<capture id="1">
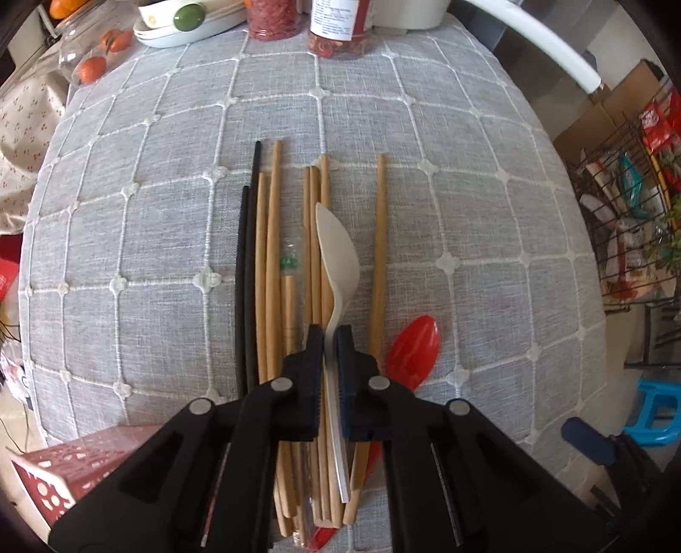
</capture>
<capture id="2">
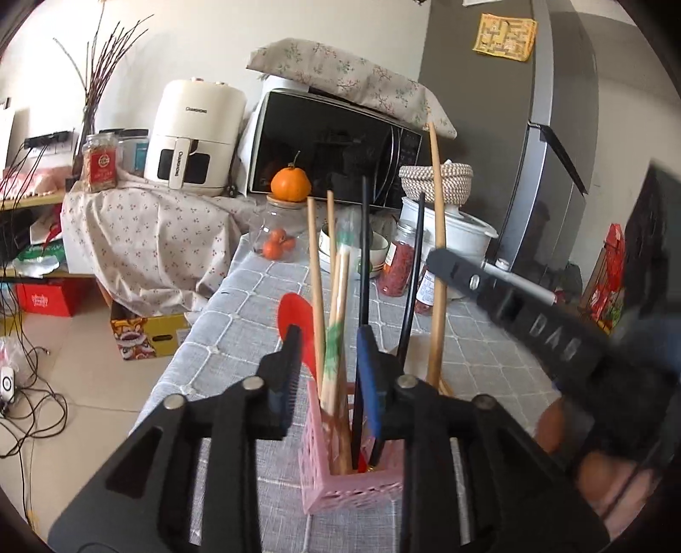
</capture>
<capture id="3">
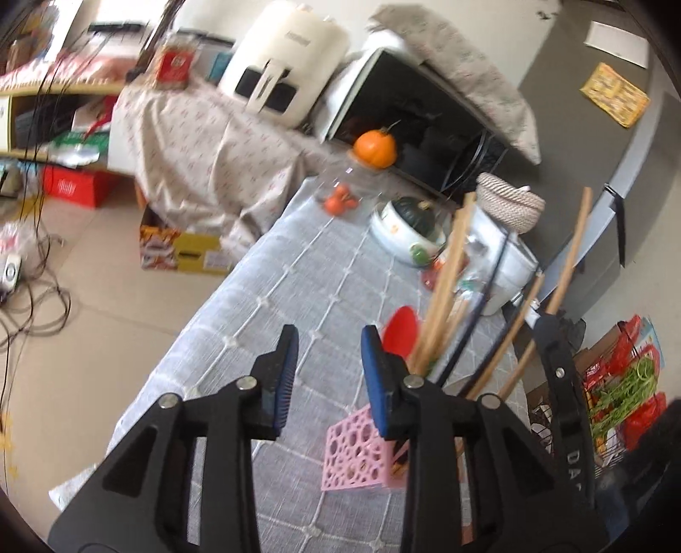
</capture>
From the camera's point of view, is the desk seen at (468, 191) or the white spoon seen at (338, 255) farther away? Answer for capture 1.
the desk

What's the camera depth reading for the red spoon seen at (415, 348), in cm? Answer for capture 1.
approx. 12.9 centimetres

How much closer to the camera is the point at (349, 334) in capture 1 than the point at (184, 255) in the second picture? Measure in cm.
44.4 centimetres

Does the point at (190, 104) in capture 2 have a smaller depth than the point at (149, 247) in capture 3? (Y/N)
Y

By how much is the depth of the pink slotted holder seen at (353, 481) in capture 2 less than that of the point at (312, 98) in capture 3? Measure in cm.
41.8 centimetres

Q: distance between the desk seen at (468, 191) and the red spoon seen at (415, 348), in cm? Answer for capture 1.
approx. 11.7 centimetres

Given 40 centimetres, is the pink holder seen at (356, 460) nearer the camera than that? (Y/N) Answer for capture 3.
Y

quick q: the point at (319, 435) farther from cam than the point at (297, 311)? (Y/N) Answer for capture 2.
N

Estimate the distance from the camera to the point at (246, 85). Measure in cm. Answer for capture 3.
approx. 44.2 centimetres

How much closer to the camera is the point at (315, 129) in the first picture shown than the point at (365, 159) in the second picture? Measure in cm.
47.7 centimetres

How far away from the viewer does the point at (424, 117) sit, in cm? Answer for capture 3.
approx. 49.8 centimetres

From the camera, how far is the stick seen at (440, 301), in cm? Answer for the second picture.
approx. 14.3 centimetres

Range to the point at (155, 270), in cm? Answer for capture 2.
approx. 52.1 centimetres

